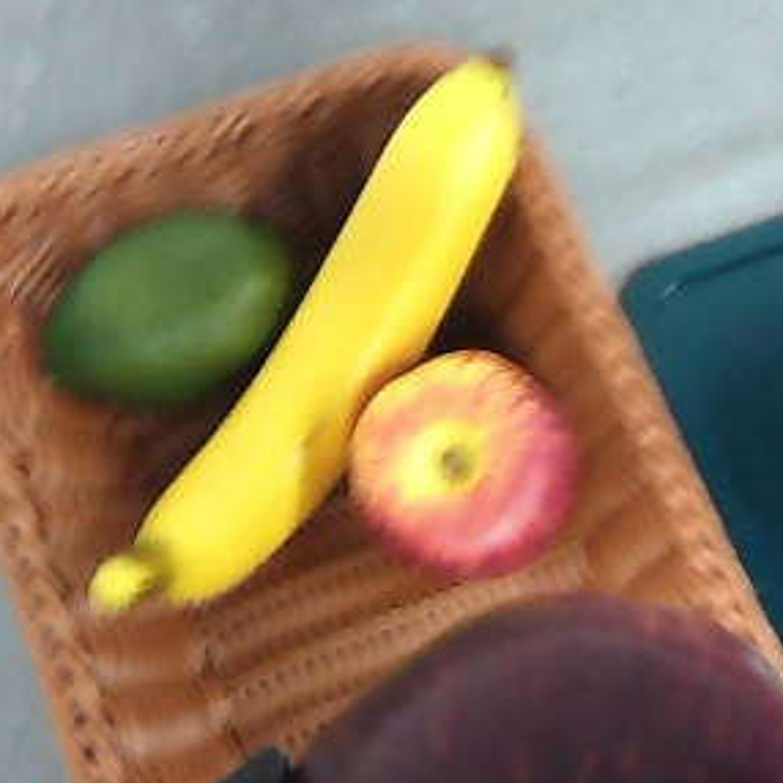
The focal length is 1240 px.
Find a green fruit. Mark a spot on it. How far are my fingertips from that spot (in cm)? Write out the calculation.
Where the fingertips would meet: pixel (586, 779), depth: about 12.3 cm
Green fruit: pixel (176, 307), depth: about 38.5 cm
Forward = object depth - fingertip depth = 38.5 - 12.3 = 26.2 cm
Right of the fingertips: about -12.4 cm
Down from the fingertips: about -8.3 cm
Straight-line distance = sqrt(forward^2 + right^2 + down^2) = sqrt(26.2^2 + (-12.4)^2 + (-8.3)^2) = 30.2 cm
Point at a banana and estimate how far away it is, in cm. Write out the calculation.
Location: (266, 466)
Edges: (168, 598), (513, 88)
Apparent size = sqrt((513 - 168)^2 + (598 - 88)^2) = 616 px
True size: about 18.5 cm
Distance from the camera = focal length * true size / apparent size = 1240 * 18.5 / 616 = 37.2 cm
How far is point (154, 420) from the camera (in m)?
0.42
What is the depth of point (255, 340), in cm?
39.7
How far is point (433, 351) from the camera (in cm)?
43.2
